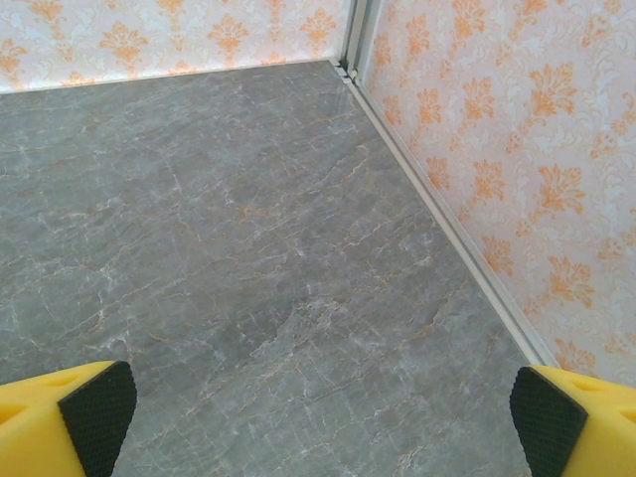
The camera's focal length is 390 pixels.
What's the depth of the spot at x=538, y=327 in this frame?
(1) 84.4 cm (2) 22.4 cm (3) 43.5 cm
3
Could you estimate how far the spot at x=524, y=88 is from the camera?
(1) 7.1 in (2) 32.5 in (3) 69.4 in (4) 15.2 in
4
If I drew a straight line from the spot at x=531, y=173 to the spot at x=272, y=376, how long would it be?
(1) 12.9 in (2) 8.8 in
1
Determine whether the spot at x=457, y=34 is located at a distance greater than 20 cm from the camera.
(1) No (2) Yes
2
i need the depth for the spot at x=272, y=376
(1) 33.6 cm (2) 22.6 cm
1
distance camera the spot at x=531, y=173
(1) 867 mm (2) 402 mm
2
